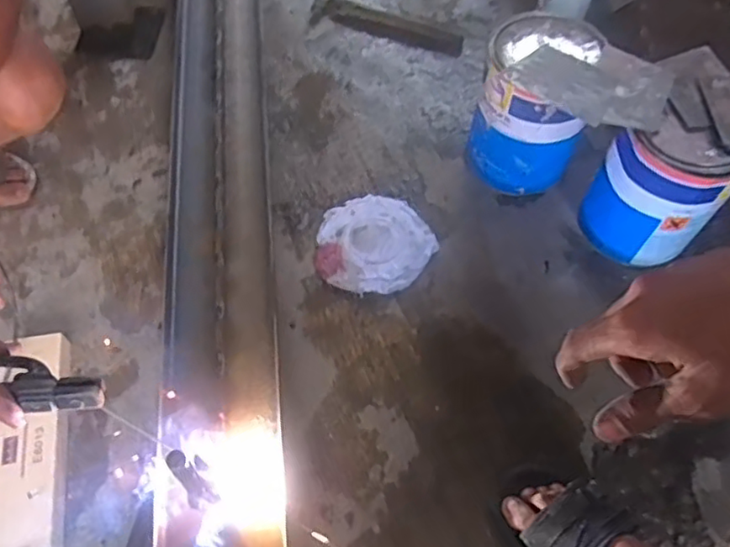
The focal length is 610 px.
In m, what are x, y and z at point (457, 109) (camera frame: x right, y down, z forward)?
(0.156, -0.274, 1.065)

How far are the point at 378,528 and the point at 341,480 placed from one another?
2.88 inches

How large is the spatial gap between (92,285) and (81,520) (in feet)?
1.122

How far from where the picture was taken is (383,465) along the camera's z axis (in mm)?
765

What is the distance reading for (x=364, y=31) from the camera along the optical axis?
1.156 metres

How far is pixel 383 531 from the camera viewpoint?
0.728 meters

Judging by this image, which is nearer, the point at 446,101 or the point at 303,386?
the point at 303,386

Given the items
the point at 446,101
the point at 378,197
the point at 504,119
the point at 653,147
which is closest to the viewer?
the point at 653,147

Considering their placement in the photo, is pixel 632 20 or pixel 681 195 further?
pixel 632 20

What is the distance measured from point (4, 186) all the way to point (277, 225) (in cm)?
42.2

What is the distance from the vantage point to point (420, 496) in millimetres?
749

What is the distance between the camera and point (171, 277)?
0.876 m

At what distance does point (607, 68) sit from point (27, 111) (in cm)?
71.3

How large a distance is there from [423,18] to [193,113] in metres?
0.468

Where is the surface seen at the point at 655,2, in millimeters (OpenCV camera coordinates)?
(529, -493, 1183)

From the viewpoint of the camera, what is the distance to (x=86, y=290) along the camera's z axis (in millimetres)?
887

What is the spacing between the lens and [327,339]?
86.8 cm

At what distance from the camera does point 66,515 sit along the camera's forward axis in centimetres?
70.2

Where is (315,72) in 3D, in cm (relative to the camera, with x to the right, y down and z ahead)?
(-8.9, -35.7, 112.3)

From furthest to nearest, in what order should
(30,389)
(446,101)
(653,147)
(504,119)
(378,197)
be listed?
(446,101) → (378,197) → (504,119) → (653,147) → (30,389)

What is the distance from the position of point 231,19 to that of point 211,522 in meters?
0.876

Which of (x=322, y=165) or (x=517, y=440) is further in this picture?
(x=322, y=165)

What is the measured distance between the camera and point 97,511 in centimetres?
71.6
